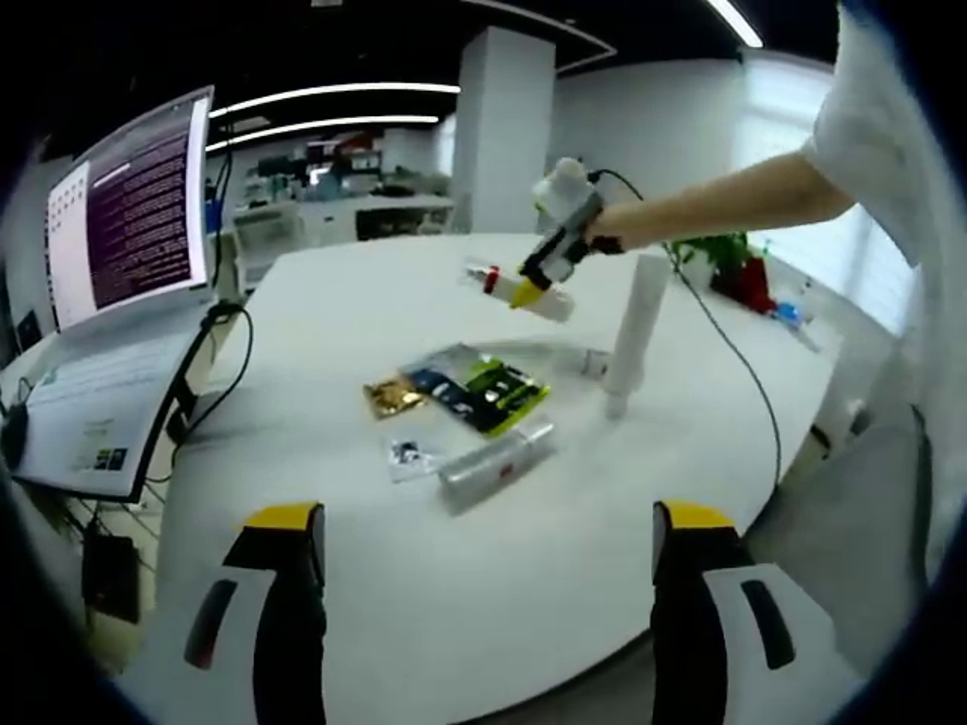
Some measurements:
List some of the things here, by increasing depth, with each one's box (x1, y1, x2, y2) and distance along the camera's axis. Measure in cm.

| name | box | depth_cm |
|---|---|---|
| white cylindrical tube | [438, 415, 555, 503] | 24.8 |
| small white packet | [385, 438, 441, 483] | 28.7 |
| white cylindrical tube | [603, 255, 671, 418] | 32.6 |
| gold snack packet | [363, 376, 426, 420] | 35.0 |
| white bottle | [464, 263, 574, 323] | 43.0 |
| green potted plant | [671, 233, 752, 288] | 80.8 |

